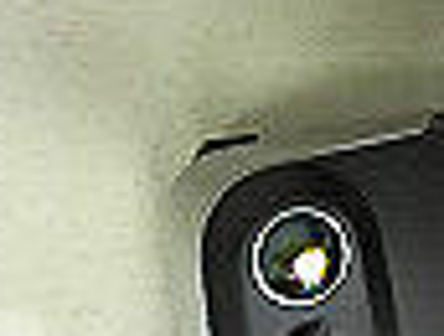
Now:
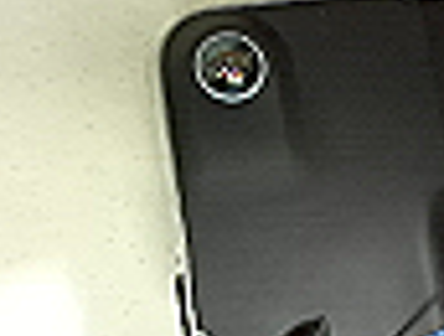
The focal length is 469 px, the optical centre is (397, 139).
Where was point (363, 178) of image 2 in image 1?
out of view
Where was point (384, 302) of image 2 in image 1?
out of view
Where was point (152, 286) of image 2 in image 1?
out of view
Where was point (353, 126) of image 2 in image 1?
out of view
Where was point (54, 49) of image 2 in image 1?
[38, 159]
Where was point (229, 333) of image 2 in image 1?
out of view
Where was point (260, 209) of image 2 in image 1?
out of view
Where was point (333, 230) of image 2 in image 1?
out of view
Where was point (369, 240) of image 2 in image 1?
out of view
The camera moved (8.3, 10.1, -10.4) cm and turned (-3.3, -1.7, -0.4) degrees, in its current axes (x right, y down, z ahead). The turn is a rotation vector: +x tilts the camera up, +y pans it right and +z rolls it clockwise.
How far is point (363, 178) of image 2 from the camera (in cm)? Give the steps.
Match in image 1: out of view, so can't triangulate
Estimated depth ≈ 38.5 cm
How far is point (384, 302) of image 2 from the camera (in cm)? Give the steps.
Match in image 1: out of view, so can't triangulate
Estimated depth ≈ 37.0 cm
